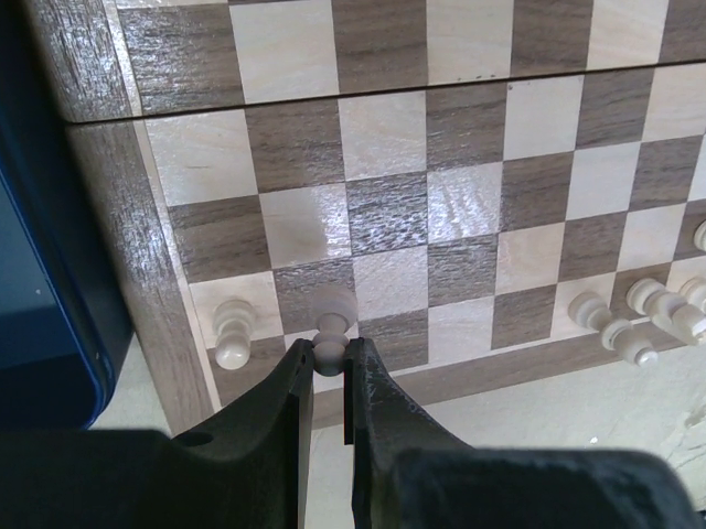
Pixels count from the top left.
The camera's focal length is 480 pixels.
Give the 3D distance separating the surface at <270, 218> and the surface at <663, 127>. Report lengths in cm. The Euclidean distance from the surface at <270, 218> to the surface at <663, 127> measures 16.1 centimeters.
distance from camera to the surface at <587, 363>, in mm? The surface at <587, 363> appears at a camera distance of 237 millimeters.
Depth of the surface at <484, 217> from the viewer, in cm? Along the camera's viewing axis, the surface at <484, 217> is 18.8 centimeters out.
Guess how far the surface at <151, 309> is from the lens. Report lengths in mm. The surface at <151, 309> has a depth from the camera of 174 millimeters.
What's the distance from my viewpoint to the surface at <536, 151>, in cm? The estimated depth of the surface at <536, 151> from the camera is 18.0 centimeters.
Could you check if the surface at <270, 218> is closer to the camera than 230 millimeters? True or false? true
